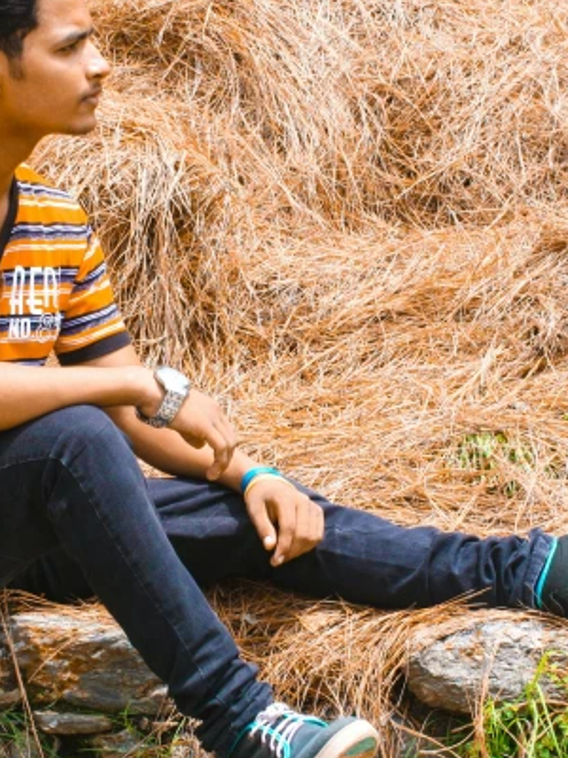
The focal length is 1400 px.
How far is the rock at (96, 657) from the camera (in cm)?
261.1
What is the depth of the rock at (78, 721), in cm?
265.4
